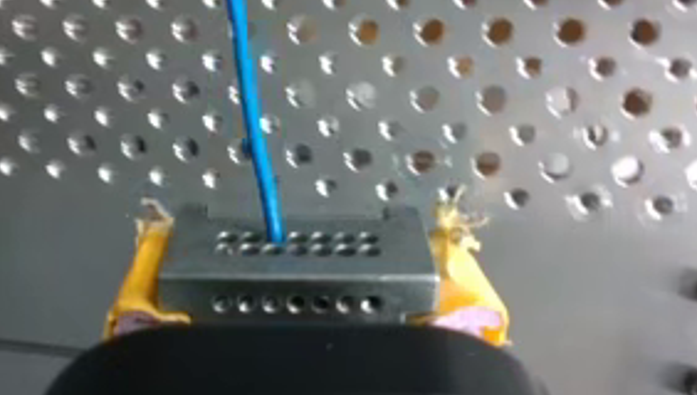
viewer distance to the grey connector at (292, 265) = 11 centimetres
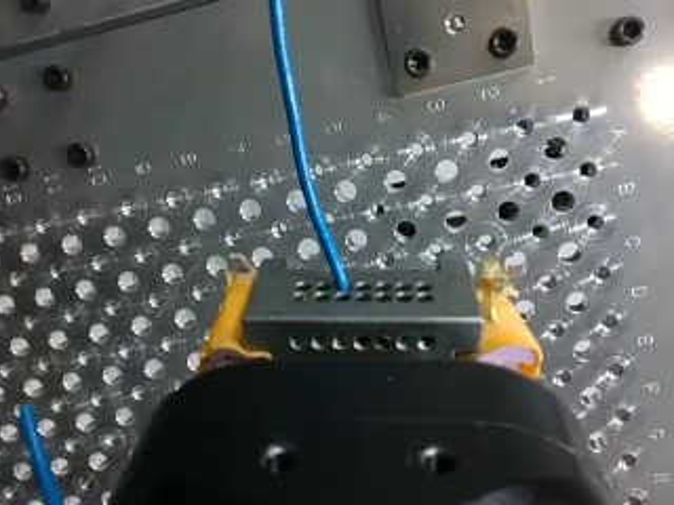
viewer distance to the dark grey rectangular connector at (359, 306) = 12 centimetres
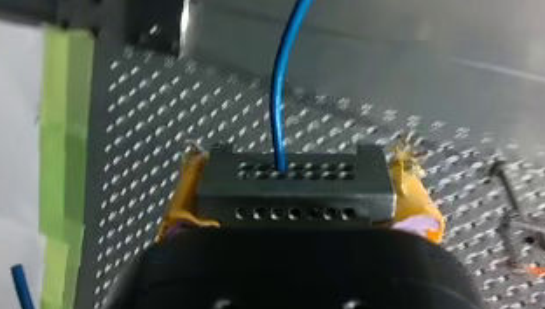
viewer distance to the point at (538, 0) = 38 centimetres
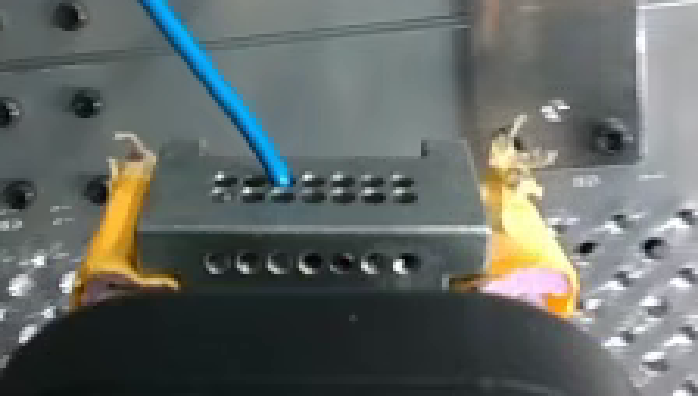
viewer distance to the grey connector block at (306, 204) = 12 centimetres
